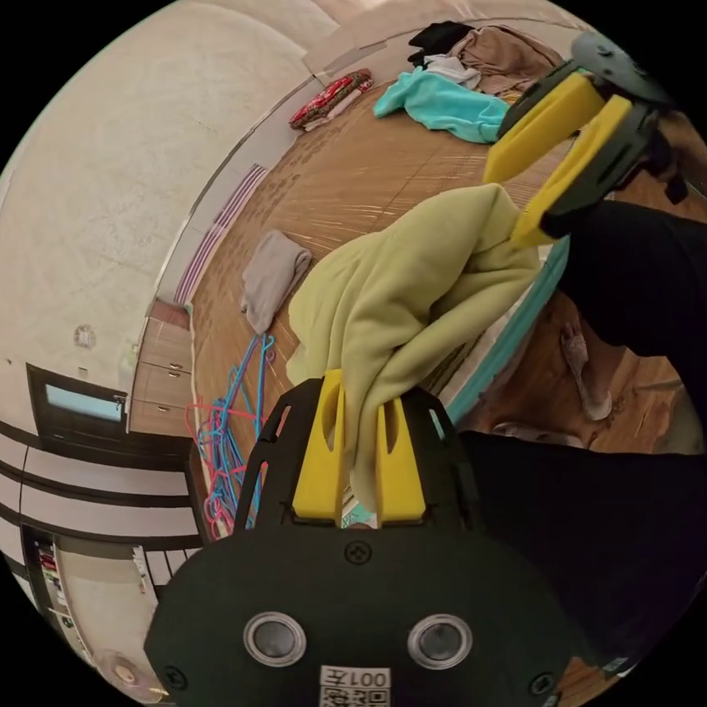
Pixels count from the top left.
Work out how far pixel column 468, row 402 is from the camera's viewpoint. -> about 25.2 cm
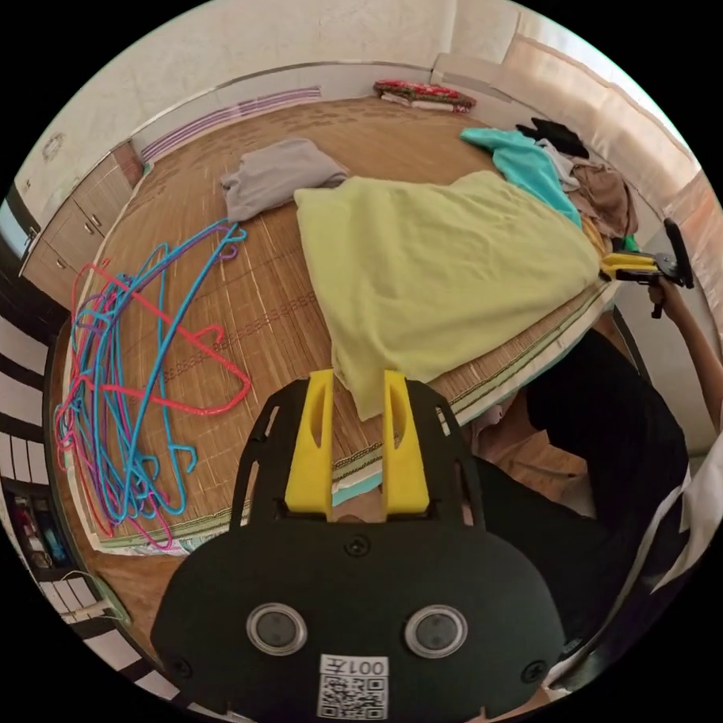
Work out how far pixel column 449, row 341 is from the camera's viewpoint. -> about 20.9 cm
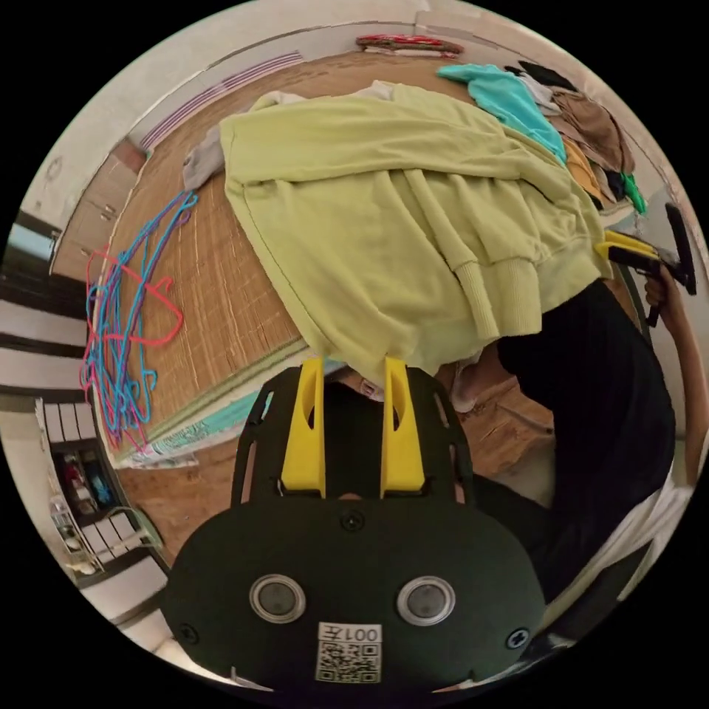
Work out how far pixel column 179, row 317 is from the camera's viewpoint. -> about 21.8 cm
